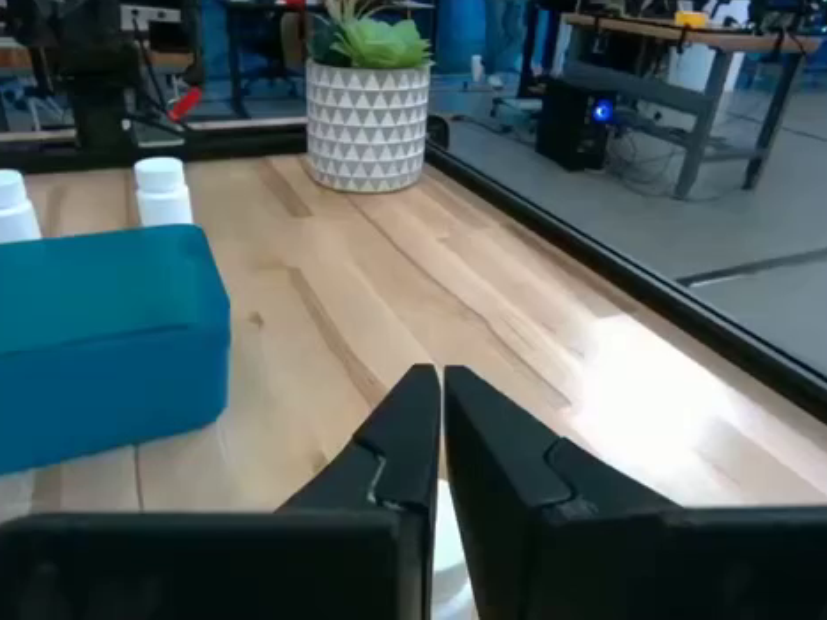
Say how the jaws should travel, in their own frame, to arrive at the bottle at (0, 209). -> left 29.5 centimetres; down 3.0 centimetres; forward 30.7 centimetres
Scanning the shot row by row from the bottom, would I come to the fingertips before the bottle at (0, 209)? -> yes
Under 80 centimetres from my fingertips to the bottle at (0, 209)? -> yes
